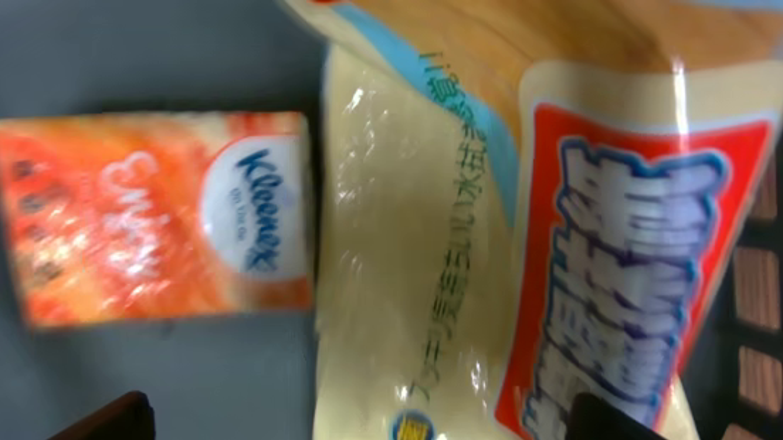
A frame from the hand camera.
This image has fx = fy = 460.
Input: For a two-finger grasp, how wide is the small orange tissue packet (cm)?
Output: 5.1
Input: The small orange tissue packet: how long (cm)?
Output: 7.4
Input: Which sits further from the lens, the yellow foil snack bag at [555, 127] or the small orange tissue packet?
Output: small orange tissue packet
